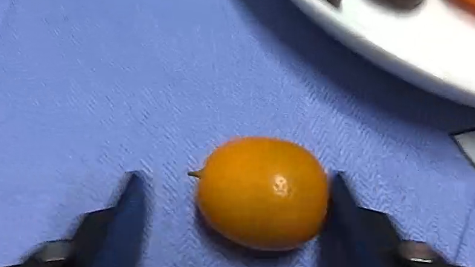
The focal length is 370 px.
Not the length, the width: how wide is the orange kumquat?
40 millimetres.

